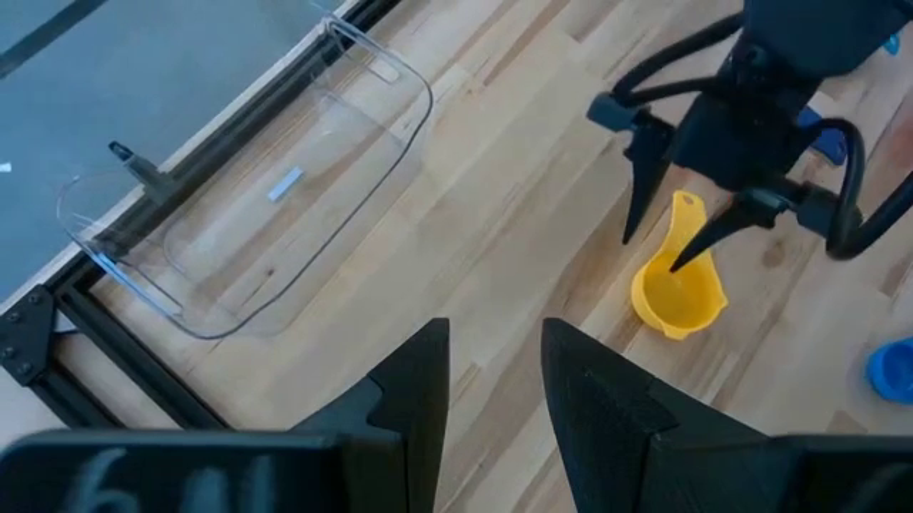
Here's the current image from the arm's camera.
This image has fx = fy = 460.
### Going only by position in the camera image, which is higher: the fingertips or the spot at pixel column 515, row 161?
the spot at pixel column 515, row 161

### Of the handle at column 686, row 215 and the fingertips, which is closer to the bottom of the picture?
the fingertips

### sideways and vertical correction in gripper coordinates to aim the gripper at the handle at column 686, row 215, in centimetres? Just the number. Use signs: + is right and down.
20.0, 5.1

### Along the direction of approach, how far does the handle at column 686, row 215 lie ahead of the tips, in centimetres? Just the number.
32.0

